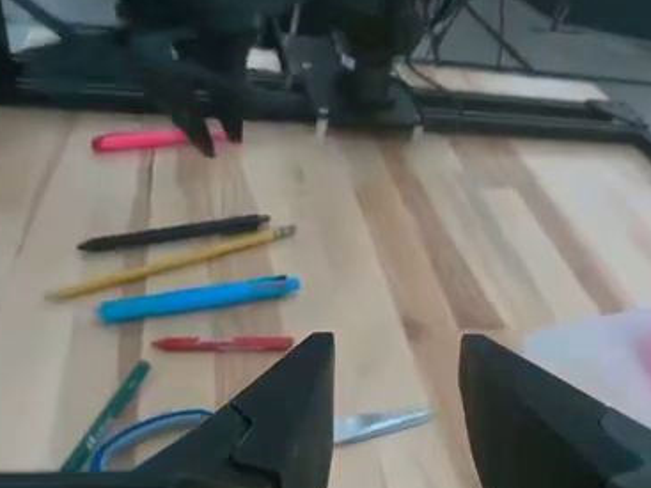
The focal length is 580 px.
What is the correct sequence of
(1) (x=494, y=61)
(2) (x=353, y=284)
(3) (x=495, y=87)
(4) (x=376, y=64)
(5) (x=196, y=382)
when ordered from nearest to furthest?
(5) (x=196, y=382), (2) (x=353, y=284), (4) (x=376, y=64), (3) (x=495, y=87), (1) (x=494, y=61)

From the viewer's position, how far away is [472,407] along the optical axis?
0.10m

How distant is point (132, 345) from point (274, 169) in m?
0.23

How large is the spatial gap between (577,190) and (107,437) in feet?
1.69

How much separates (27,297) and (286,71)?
392 mm

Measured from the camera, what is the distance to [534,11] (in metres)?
3.98

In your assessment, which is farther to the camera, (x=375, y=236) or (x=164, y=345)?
(x=375, y=236)

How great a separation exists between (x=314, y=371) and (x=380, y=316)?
1.098 feet

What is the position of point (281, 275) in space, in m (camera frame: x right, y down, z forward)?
(-0.032, 0.023, 0.422)

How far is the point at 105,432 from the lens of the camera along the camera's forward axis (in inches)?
12.32

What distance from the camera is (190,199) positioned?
483mm

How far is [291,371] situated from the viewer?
0.09 meters

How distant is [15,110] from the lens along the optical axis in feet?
1.77

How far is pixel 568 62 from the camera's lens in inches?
134.17

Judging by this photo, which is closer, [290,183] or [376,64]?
[290,183]

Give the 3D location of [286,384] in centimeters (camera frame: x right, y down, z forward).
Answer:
(-0.5, 2.0, 8.1)

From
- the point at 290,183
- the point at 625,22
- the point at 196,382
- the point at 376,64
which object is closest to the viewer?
the point at 196,382

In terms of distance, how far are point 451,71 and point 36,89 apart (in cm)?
49.6

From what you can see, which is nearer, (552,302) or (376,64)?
(552,302)

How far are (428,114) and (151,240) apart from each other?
13.88 inches

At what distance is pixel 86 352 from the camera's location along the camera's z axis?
1.158 ft

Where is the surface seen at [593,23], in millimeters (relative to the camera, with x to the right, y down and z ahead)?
(1810, -1485, 3839)

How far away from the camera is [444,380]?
0.38m
